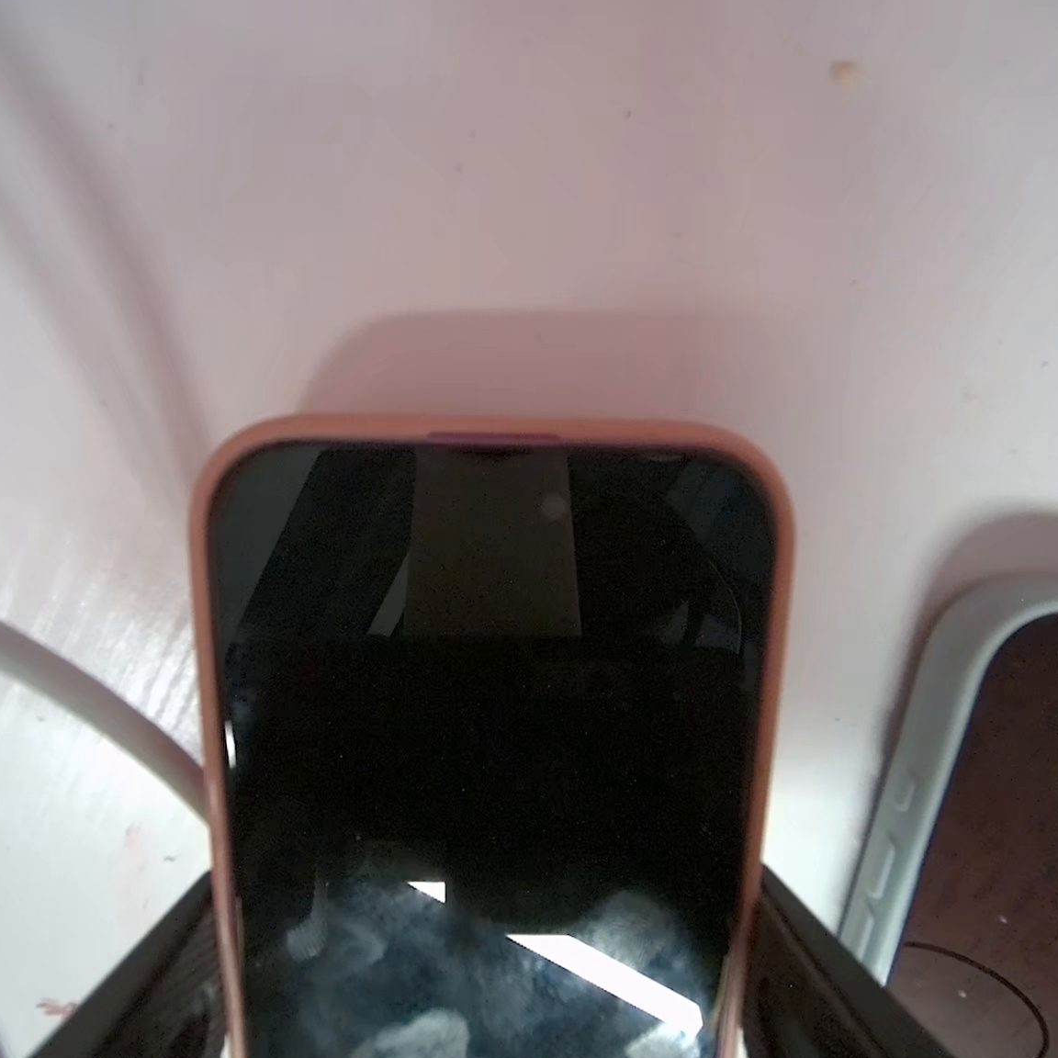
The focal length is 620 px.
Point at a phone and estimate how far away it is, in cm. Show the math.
Location: (492, 607)
Endpoints: (205, 758), (769, 758)
Apparent span = 769 - 205 = 564 px
Actual span ≈ 7.3 cm
Depth = focal length * actual span / apparent span = 620 * 7.3 / 564 = 8.0 cm
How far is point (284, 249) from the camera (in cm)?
8.9
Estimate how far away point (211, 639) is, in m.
0.078
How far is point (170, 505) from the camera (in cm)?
9.7
